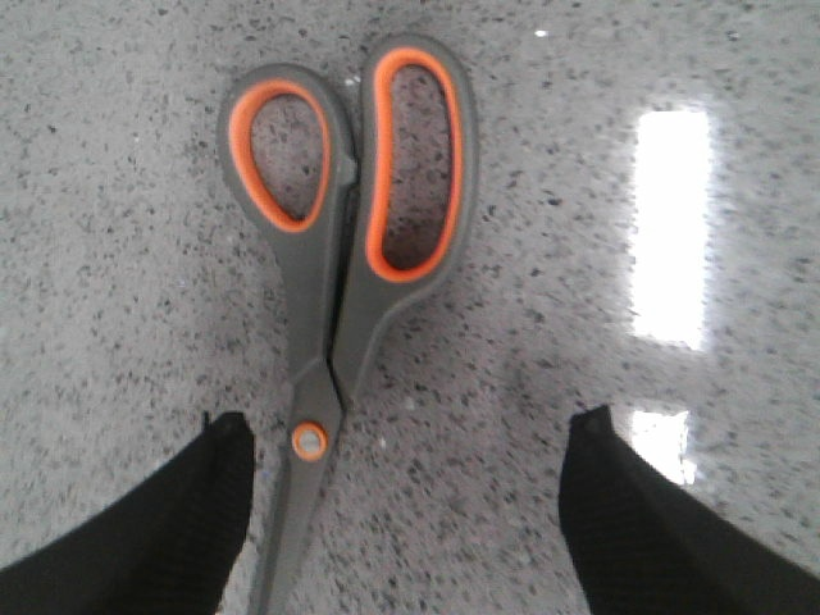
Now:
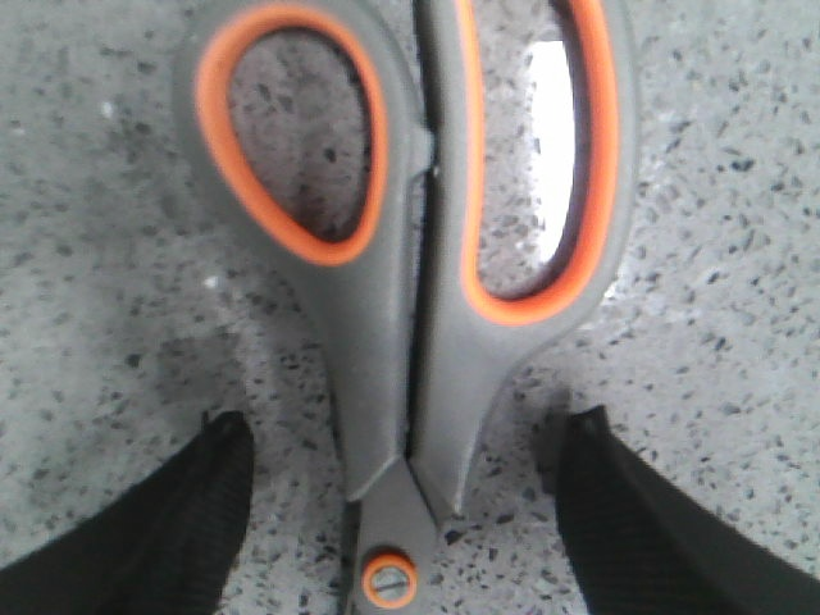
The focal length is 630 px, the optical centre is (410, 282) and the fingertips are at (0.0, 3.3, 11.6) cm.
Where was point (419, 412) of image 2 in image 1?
[337, 333]
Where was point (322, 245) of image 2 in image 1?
[290, 220]
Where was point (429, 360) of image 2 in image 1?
[344, 299]
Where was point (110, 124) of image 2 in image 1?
[185, 140]
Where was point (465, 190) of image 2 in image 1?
[373, 195]
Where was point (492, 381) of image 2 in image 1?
[382, 318]
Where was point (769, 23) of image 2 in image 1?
[574, 114]
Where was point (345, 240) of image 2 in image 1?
[303, 219]
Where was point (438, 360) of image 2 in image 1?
[348, 299]
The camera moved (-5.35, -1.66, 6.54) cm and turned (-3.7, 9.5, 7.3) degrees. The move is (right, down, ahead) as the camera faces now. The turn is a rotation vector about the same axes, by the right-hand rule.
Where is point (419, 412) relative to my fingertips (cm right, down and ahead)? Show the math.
Match in image 1: (337, 333)
Lens distortion: small
Corrected for the turn = (337, 333) rotated by (3.7, -9.5, -7.3) degrees = (234, 309)
Disparity in x = 234 - 419 = -185 px
Pixels from centre = 234 - 410 = -176 px
Depth = (focal length * move right - pixels from centre * move ahead) / disparity = (630 * (-5.35) - (-176) * 6.54) / (-185) = (-3370.5 - (-1151.04)) / (-185) = -2219.46 / (-185) = 12.0 cm
Right of the camera = (x - centre x) * depth / focal length = (419 - 410) * 12.0 / 630 = 0.2 cm
Down from the camera = (y - centre y) * depth / focal length = (412 - 282) * 12.0 / 630 = 2.5 cm
From the fingertips = (right, down, depth) - fingertips = (0.2, 2.5, 12.0) - (0.0, 3.3, 11.6) = (0.2, -0.8, 0.4) cm
Between the fingers? maybe
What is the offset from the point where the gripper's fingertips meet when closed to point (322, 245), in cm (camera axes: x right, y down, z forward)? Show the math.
Match in image 1: (290, 220)
Lens distortion: small
Corrected for the turn = (290, 220) rotated by (3.7, -9.5, -7.3) degrees = (166, 198)
Disparity in x = 166 - 322 = -156 px
Pixels from centre = 166 - 410 = -244 px
Depth = (focal length * move right - pixels from centre * move ahead) / disparity = (630 * (-5.35) - (-244) * 6.54) / (-156) = (-3370.5 - (-1595.76)) / (-156) = -1774.74 / (-156) = 11.4 cm
Right of the camera = (x - centre x) * depth / focal length = (322 - 410) * 11.4 / 630 = -1.6 cm
Down from the camera = (y - centre y) * depth / focal length = (245 - 282) * 11.4 / 630 = -0.7 cm
From the fingertips = (right, down, depth) - fingertips = (-1.6, -0.7, 11.4) - (0.0, 3.3, 11.6) = (-1.6, -4.0, -0.2) cm
Between the fingers? no
